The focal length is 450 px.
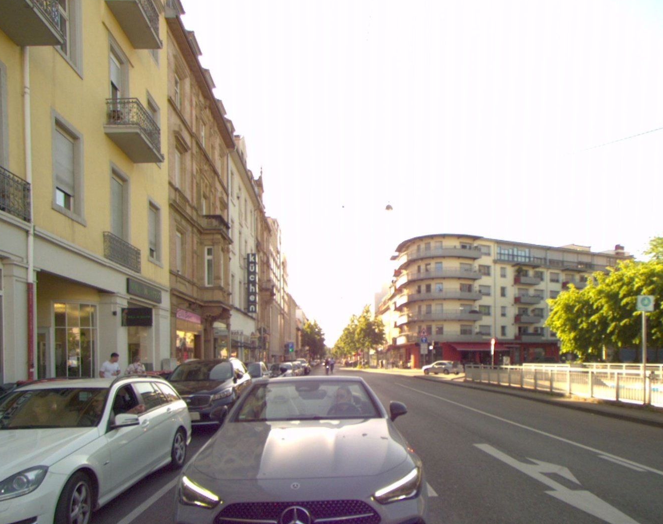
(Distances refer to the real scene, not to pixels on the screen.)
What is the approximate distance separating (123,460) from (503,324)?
66045mm

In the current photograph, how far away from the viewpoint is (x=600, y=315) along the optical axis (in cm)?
2995

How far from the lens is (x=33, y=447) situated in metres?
4.08

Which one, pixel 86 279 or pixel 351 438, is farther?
pixel 86 279

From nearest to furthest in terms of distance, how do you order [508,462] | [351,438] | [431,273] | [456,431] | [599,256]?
[351,438] < [508,462] < [456,431] < [431,273] < [599,256]

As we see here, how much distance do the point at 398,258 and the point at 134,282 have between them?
63.6m

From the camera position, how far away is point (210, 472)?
314cm

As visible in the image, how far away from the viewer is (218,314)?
2380 centimetres

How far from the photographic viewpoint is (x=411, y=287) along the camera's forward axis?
216 feet

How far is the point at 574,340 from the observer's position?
105 ft

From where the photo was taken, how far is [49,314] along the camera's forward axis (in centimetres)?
1334

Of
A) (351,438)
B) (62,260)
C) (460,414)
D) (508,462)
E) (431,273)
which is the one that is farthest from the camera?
(431,273)

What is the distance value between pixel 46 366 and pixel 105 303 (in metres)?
2.54

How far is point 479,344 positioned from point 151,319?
5344cm

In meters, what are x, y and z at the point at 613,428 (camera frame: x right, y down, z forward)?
(6.79, 3.95, 10.30)

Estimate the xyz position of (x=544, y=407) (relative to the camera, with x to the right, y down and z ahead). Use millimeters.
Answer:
(7231, 4885, 14683)

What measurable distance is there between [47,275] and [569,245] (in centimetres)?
8358

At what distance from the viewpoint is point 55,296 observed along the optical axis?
13466 millimetres

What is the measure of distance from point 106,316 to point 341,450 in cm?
1297

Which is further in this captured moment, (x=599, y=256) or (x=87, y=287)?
(x=599, y=256)

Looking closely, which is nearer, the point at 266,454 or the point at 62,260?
the point at 266,454

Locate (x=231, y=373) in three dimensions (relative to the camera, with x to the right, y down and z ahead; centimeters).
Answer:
(-247, 271, 1083)

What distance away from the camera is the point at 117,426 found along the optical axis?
5106 mm
